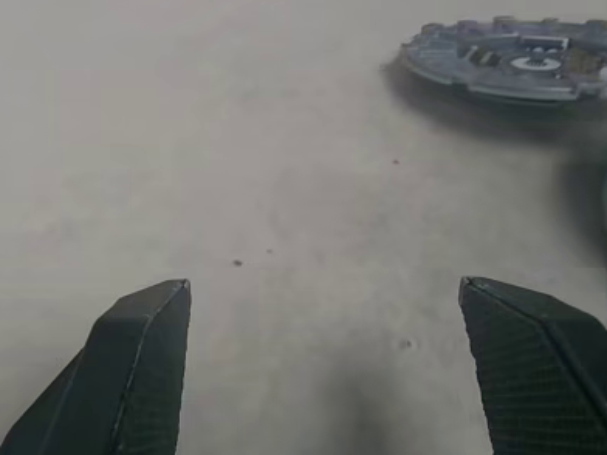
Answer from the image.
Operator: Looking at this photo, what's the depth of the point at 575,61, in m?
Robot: approx. 0.21 meters
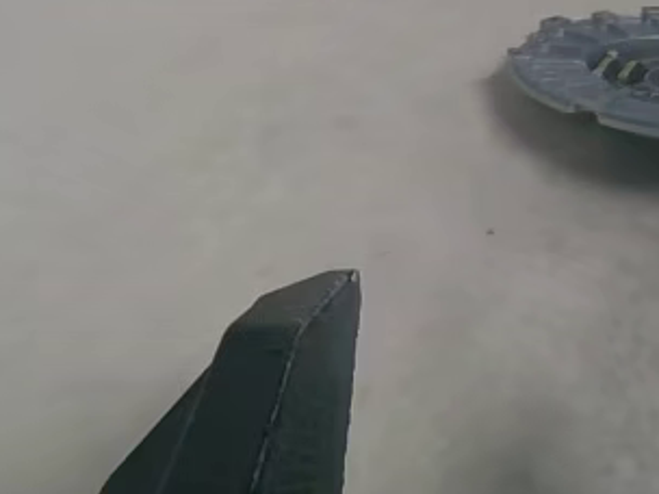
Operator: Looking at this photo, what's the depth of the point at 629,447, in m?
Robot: approx. 0.14 meters
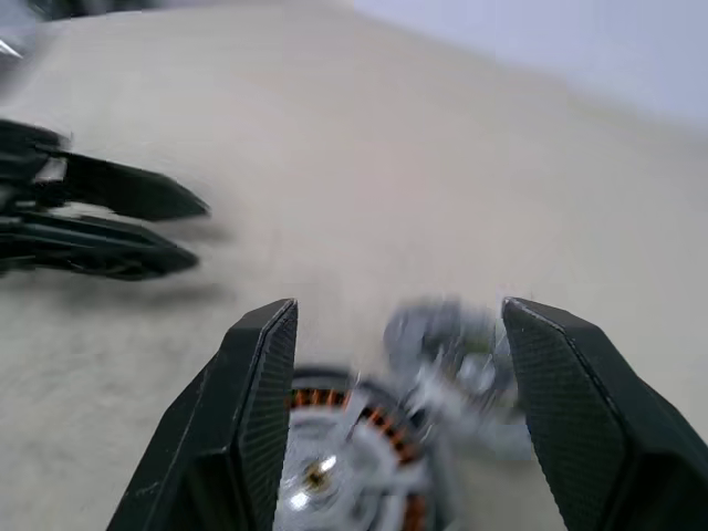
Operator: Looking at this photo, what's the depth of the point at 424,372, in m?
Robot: approx. 0.19 meters
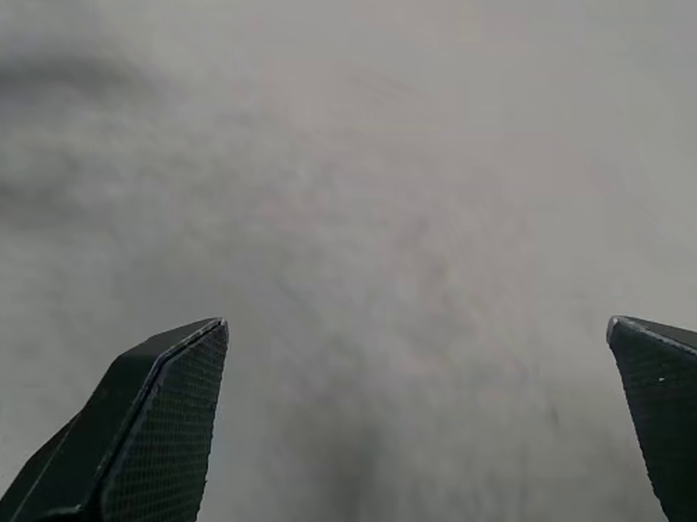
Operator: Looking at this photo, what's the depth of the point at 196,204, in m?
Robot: approx. 0.21 meters
